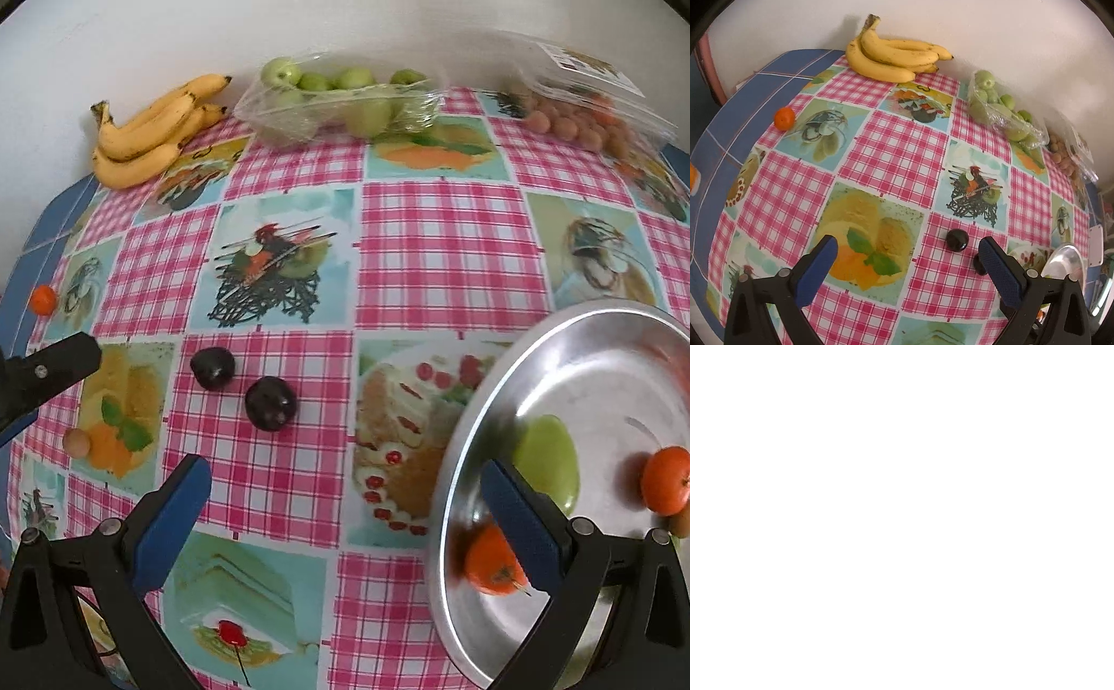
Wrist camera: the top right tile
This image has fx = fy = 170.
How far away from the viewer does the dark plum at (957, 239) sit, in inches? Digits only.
6.6
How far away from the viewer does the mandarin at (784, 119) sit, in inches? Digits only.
7.8
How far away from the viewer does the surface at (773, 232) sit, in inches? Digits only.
6.0
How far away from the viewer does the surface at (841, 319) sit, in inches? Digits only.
4.8
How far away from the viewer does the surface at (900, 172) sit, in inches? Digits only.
8.4
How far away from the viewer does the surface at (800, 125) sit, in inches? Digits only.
8.9
